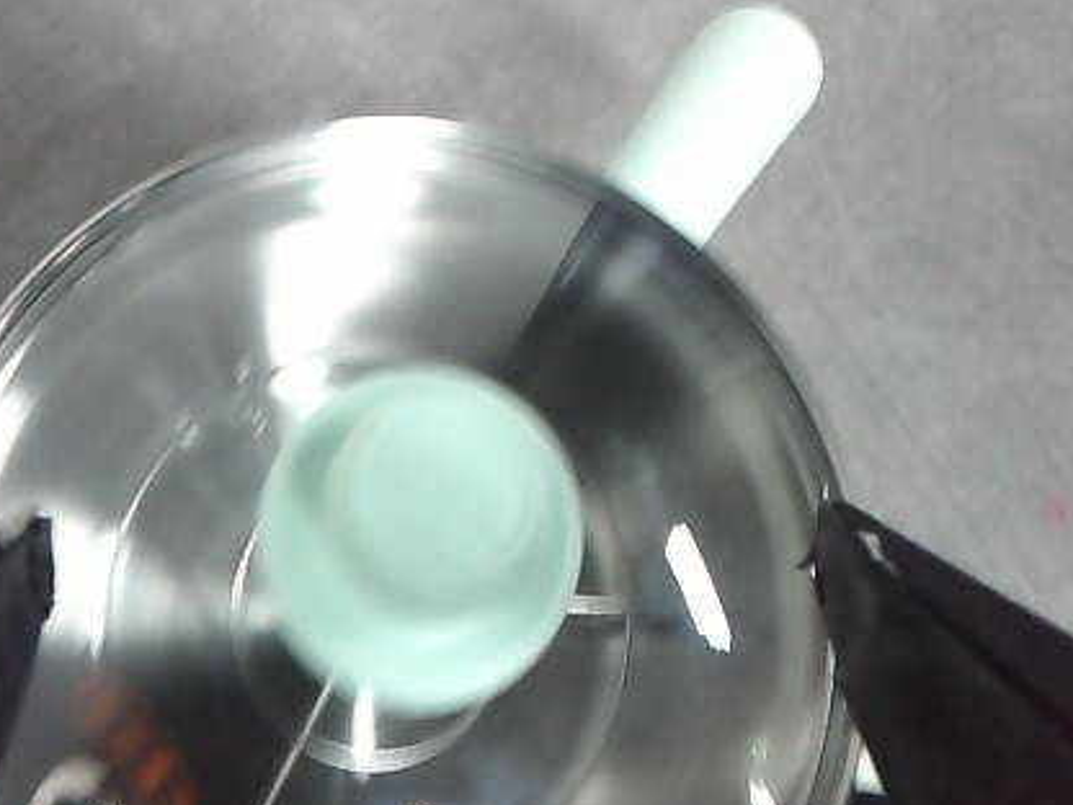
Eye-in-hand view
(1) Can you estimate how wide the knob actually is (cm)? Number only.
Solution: 4.8
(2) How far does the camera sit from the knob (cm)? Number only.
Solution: 15.6
